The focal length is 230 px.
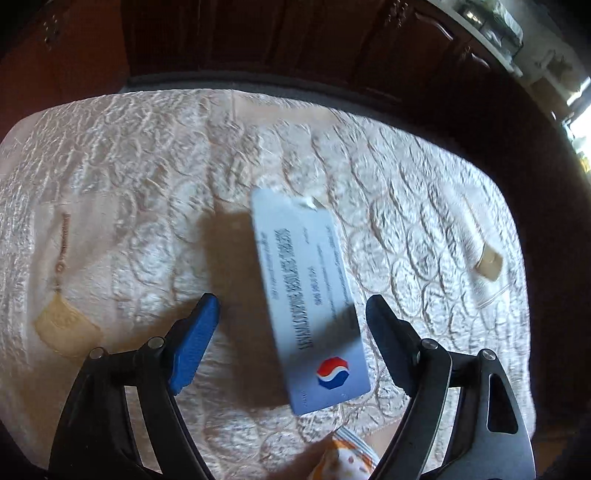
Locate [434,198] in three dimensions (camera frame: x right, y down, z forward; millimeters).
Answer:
(137, -43, 187)

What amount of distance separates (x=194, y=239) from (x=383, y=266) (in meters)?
0.123

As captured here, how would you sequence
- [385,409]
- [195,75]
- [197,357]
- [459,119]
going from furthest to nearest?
1. [459,119]
2. [195,75]
3. [385,409]
4. [197,357]

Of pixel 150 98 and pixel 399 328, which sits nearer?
pixel 399 328

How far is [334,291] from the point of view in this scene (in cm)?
10.8

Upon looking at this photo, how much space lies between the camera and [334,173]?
0.165 metres

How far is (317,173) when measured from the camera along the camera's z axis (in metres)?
0.161

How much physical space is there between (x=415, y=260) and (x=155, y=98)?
26.8 centimetres

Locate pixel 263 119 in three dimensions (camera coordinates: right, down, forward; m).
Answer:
(-0.024, -0.102, 0.168)

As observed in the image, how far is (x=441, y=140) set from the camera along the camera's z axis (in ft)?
3.682

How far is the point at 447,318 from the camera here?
0.149 metres

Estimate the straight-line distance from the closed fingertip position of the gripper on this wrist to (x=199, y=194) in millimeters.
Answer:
88

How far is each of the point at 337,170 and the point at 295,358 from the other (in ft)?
0.439

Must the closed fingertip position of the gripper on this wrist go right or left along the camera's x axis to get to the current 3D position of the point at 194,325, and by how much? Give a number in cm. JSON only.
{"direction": "left", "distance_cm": 4.1}

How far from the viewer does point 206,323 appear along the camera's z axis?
3.79 inches

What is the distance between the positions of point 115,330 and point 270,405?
3.91 inches

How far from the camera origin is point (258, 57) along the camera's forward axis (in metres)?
0.748

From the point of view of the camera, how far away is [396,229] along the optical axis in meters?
0.162

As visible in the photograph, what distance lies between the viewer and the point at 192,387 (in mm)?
98

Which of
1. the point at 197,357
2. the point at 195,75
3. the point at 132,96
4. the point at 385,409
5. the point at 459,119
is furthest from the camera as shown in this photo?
the point at 459,119

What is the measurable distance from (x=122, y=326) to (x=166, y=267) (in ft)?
0.151

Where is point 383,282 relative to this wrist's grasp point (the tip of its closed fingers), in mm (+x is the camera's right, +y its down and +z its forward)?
(62, -8, 14)

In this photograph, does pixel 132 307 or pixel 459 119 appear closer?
pixel 132 307

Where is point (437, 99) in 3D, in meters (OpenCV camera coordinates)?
(0.806, -0.798, 0.886)

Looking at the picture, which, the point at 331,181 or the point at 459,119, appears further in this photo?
the point at 459,119

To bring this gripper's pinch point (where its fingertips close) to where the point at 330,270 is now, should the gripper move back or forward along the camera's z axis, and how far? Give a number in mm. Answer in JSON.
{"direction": "back", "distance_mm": 20}

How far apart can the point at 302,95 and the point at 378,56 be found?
421 mm
